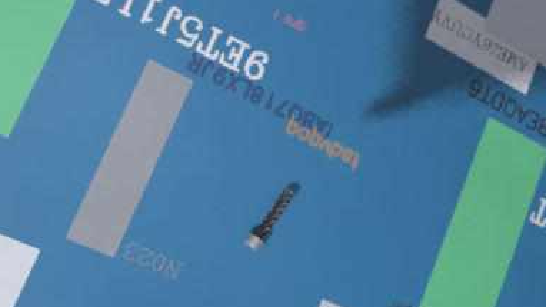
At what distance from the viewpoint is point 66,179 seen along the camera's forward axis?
0.216 m

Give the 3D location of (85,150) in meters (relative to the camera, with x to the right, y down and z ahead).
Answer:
(-0.073, -0.001, 0.219)

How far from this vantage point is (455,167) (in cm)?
28.2

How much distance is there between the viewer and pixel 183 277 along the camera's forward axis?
0.235 m

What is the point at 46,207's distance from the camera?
21.4 cm

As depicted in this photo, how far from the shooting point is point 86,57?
8.58 inches

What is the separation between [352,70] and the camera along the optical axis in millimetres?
261

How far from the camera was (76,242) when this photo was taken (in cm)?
21.8

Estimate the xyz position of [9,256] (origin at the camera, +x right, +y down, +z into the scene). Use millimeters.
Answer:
(-99, 39, 209)

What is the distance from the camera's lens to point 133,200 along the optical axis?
0.742 feet
